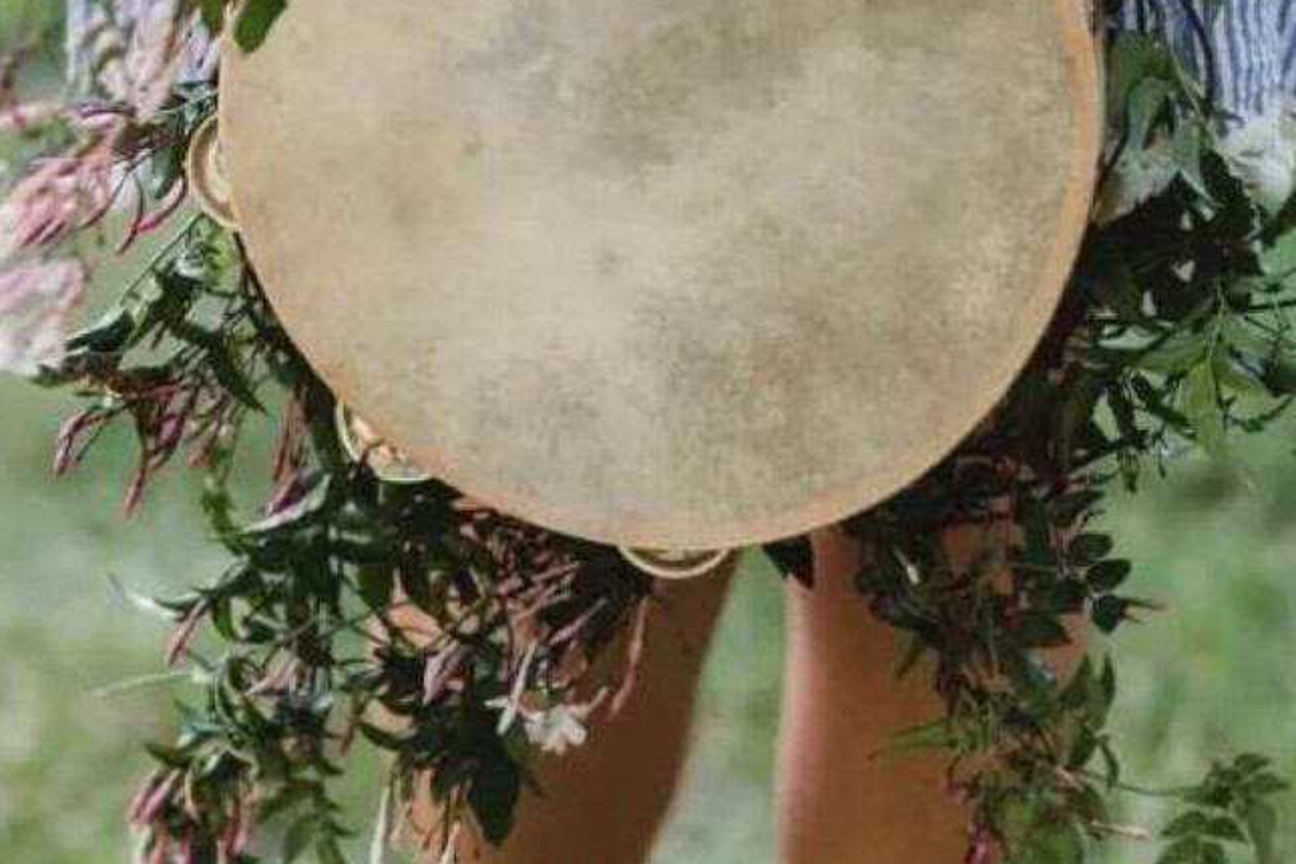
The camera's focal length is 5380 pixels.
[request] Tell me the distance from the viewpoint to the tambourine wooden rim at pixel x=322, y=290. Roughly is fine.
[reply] Roughly 155 centimetres
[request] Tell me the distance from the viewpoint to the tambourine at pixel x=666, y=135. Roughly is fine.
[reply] Roughly 153 centimetres
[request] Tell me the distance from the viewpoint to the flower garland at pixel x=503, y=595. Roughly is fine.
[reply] Roughly 160 centimetres
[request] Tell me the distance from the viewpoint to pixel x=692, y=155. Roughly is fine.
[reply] Roughly 153 centimetres
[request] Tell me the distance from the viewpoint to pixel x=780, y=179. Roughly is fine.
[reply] Roughly 153 centimetres
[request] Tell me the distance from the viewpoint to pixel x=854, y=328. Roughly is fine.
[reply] Roughly 153 centimetres
